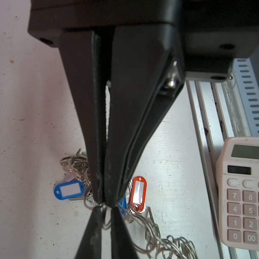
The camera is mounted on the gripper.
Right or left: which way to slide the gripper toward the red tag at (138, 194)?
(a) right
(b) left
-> a
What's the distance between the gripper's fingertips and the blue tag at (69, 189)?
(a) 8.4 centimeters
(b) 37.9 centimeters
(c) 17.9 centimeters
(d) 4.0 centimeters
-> c
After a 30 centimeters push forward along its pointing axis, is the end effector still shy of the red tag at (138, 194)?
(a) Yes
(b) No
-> b
